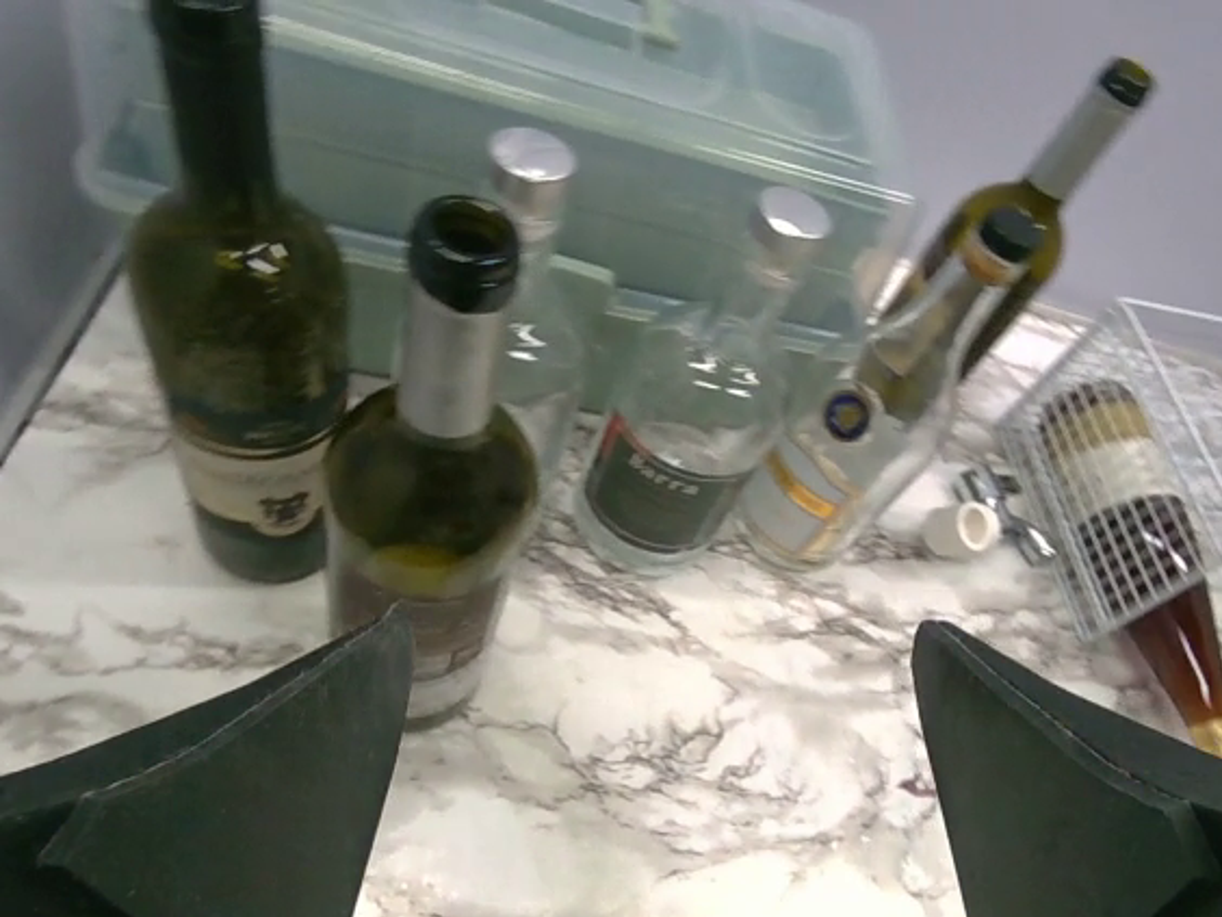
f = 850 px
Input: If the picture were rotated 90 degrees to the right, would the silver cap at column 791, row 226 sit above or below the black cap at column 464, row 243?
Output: below
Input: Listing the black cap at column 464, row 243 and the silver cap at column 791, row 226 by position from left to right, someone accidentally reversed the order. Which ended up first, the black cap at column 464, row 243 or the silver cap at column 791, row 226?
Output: the silver cap
